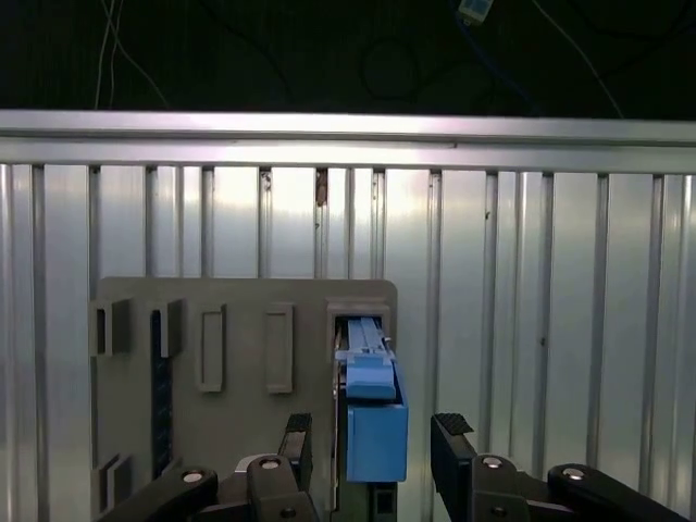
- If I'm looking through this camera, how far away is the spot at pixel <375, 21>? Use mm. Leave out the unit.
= 1101
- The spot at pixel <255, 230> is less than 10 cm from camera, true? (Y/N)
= N
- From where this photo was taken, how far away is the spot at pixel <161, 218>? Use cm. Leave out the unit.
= 30.3
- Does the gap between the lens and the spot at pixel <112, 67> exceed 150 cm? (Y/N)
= N
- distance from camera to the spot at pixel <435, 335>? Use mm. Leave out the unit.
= 309
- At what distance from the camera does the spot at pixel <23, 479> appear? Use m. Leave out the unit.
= 0.308
